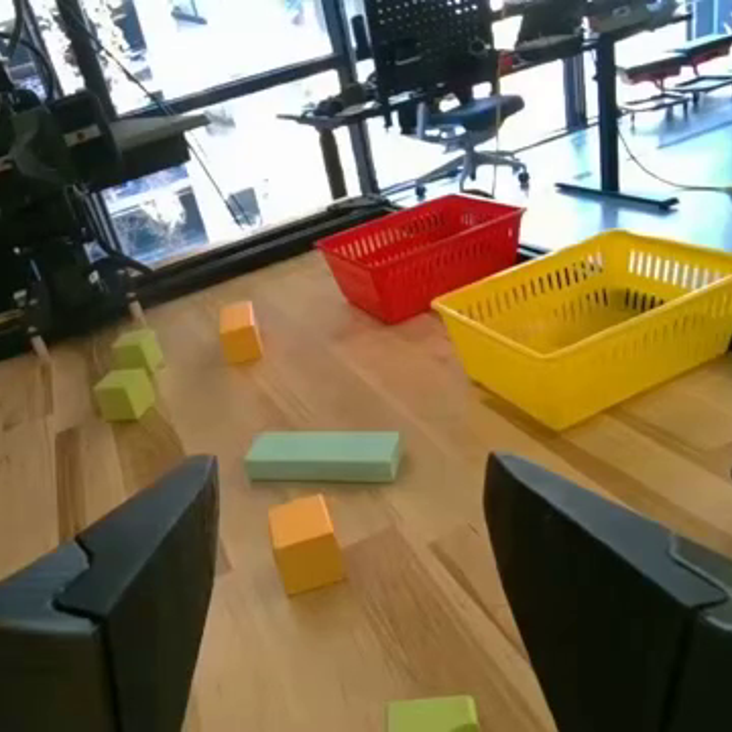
[request] To put the orange cube at pixel (240,338) dead centre, is aiming the camera a bit more to the left the correct fix?
[reply] Yes.
[request] Rotate the picture 90 degrees anticlockwise: which edge, bottom or top, is the orange cube at pixel (240,338) now closer to?
[reply] Bottom.
